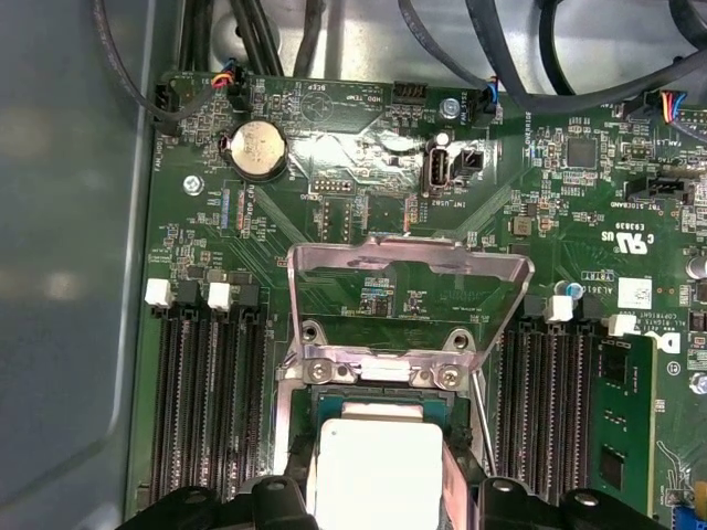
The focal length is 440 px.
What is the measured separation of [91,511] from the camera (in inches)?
5.53

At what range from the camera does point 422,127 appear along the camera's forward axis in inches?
6.55

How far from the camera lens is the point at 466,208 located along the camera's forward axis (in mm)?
165

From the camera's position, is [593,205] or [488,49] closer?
[488,49]

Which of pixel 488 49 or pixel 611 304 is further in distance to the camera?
pixel 611 304

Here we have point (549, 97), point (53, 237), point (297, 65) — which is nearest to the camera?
point (53, 237)

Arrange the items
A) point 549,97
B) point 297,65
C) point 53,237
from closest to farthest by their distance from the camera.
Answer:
point 53,237, point 549,97, point 297,65

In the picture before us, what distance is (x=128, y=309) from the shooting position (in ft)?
0.506

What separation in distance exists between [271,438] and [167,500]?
6.4 cm

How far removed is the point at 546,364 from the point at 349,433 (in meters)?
0.075

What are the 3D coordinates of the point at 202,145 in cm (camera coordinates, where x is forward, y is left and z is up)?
(16.4, 5.6, 4.7)

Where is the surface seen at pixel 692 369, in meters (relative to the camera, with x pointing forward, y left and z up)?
(0.165, -0.129, -0.037)

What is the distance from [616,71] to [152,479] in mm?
244

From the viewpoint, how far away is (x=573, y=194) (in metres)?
0.167

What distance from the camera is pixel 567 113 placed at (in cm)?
16.8

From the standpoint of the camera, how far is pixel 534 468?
0.519 feet

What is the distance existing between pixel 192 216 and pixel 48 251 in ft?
0.183

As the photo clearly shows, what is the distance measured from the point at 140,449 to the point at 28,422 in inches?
2.13

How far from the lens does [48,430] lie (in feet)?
0.382

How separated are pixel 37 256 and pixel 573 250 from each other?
0.568ft

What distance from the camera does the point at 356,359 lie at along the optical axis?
154 mm

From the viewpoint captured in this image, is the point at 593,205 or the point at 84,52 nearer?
the point at 84,52

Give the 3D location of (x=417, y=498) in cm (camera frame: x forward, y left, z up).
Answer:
(14.5, -2.2, -7.6)
